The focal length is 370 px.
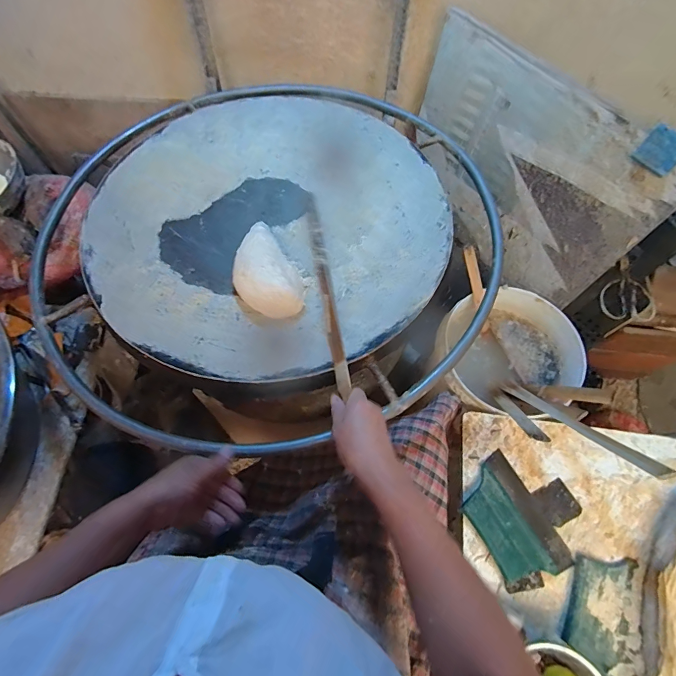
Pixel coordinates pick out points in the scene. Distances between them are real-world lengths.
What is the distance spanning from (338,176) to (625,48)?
765 mm

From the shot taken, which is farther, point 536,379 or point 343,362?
point 536,379

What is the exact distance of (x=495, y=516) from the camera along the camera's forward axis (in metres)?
0.597

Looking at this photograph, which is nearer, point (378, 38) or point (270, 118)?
point (270, 118)

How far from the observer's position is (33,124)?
107.5cm

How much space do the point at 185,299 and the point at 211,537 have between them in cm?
38.6

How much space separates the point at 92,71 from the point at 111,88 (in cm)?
5.1

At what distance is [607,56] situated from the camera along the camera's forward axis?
0.852 meters

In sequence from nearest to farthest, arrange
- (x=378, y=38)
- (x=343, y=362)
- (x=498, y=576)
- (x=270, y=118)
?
1. (x=343, y=362)
2. (x=498, y=576)
3. (x=270, y=118)
4. (x=378, y=38)

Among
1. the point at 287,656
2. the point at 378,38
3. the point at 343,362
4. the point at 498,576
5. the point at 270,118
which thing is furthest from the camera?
the point at 378,38

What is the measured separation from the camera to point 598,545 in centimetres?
60.1

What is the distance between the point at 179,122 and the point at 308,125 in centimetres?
27.8

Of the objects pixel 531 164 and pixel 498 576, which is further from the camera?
pixel 531 164

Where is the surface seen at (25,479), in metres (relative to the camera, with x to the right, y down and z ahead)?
(-0.565, 0.256, 0.661)

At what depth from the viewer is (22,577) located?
34.6 cm

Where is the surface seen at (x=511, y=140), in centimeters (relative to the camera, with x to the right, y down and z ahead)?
(38.0, -43.1, 80.1)

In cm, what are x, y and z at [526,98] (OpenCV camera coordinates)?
(38.1, -48.3, 74.0)

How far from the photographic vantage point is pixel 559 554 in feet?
1.925

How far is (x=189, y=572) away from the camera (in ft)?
0.958

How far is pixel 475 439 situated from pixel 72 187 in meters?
0.908

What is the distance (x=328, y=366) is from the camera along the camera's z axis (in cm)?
52.9

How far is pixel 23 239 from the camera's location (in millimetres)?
746

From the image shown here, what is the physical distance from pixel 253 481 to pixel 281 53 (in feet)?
3.214
